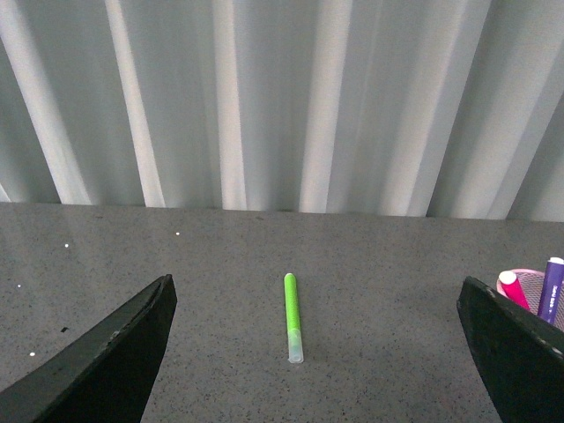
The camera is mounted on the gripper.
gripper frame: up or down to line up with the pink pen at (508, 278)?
down
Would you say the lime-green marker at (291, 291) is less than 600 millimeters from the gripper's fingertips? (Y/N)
Y
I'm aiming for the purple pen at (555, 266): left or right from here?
right
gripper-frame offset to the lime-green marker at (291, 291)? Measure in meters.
right by 0.004 meters, down by 0.250 meters, forward by 0.277 meters
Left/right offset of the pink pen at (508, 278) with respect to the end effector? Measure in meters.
right by 0.241 meters
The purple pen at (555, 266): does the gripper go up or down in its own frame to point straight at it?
down
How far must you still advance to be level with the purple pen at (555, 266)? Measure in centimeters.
about 20.3 centimeters
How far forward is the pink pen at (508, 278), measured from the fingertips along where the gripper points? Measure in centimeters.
about 22.0 centimeters
